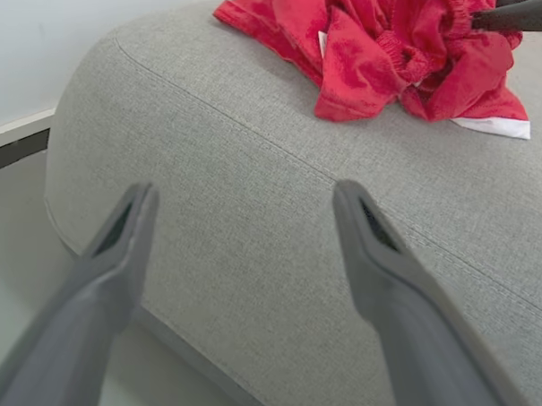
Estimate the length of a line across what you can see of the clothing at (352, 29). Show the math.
Actual size: about 25.5 cm
Endpoints: (216, 17), (517, 45)
Apparent size = sqrt((517 - 216)^2 + (45 - 17)^2) = 302 px
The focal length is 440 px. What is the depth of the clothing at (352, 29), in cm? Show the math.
Distance = focal length * actual size / apparent size = 440 * 25.5 / 302 = 37.2 cm
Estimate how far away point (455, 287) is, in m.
0.290
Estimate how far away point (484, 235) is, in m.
0.302
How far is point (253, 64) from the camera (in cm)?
37.7
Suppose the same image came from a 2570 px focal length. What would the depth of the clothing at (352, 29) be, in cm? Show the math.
Distance = focal length * actual size / apparent size = 2570 * 25.5 / 302 = 217.0 cm
